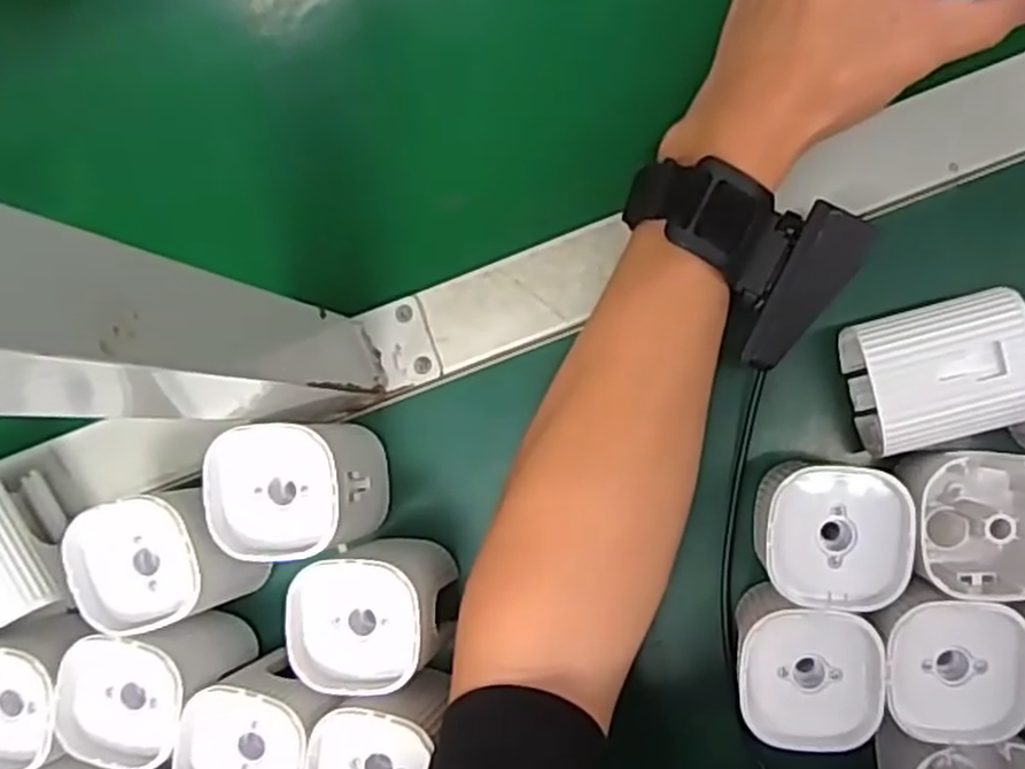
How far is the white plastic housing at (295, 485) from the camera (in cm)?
36.6
